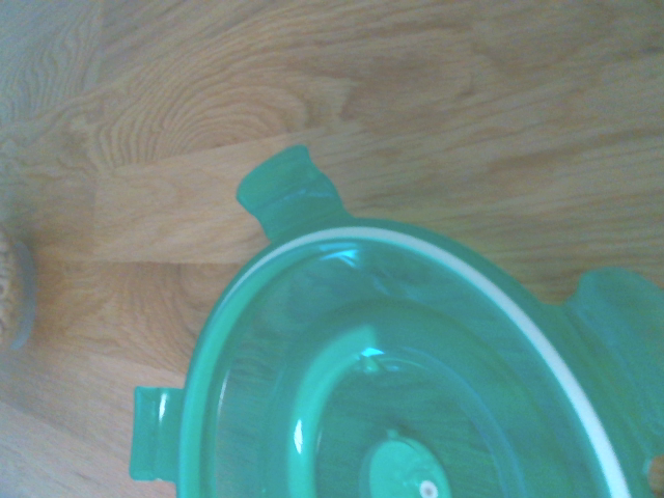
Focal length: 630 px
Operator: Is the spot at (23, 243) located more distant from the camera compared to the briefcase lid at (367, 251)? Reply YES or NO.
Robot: not found
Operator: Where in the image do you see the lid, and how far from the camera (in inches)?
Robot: (393, 384), 7.7 in
